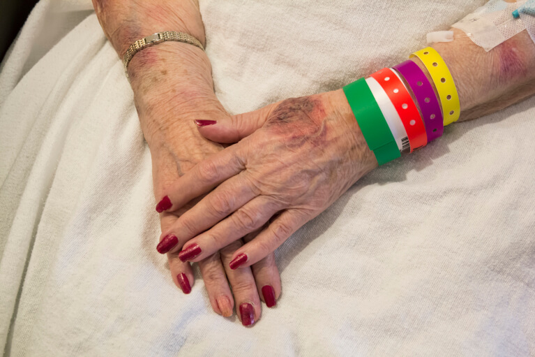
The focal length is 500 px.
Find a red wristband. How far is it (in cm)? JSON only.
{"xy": [403, 107], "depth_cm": 36.3}
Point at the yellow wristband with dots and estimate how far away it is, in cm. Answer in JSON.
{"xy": [441, 83], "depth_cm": 37.3}
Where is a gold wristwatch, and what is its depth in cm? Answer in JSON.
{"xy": [155, 40], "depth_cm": 43.3}
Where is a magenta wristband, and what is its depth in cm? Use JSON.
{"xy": [423, 98], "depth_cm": 36.8}
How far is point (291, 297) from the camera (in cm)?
37.2
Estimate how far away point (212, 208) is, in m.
0.369
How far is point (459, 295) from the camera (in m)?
0.347
